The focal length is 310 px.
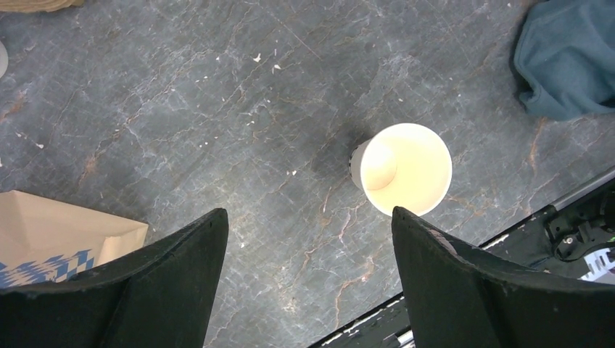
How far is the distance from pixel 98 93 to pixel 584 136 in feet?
2.058

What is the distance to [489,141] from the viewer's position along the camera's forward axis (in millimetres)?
414

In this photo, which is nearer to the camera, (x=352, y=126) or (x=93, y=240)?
(x=93, y=240)

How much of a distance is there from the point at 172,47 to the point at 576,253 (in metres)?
0.590

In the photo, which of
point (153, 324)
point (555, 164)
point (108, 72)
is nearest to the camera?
point (153, 324)

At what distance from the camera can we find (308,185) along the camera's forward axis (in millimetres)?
392

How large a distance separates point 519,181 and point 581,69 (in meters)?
0.151

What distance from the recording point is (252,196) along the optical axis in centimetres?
38.6

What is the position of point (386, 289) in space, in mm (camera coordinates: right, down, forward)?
(97, 152, 414)

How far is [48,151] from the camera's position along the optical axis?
1.170ft

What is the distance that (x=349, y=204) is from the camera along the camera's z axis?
0.400 meters

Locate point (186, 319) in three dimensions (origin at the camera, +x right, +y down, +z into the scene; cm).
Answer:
(-4.1, 4.6, 10.0)

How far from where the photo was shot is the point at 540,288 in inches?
2.14

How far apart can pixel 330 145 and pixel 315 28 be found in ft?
0.467

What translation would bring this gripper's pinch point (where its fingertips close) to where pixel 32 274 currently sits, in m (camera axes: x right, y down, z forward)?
(-0.206, 0.055, 0.082)

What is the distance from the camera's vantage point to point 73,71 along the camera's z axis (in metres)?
0.353

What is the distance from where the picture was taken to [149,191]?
14.64 inches

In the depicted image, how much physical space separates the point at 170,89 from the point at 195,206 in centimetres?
14.2

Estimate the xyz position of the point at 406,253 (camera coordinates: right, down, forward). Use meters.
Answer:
(0.038, 0.031, 0.126)

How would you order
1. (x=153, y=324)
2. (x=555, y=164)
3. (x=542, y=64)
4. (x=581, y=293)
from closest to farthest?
(x=581, y=293) → (x=153, y=324) → (x=542, y=64) → (x=555, y=164)

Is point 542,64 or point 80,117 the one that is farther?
point 542,64

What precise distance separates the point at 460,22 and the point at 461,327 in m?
0.423

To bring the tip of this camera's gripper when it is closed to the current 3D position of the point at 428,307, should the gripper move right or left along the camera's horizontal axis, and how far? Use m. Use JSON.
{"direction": "right", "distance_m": 0.040}

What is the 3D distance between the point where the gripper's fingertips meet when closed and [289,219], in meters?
0.248

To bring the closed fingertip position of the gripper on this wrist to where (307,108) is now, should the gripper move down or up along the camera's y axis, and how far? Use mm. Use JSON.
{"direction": "up", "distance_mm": 100}

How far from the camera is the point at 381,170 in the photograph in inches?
15.39
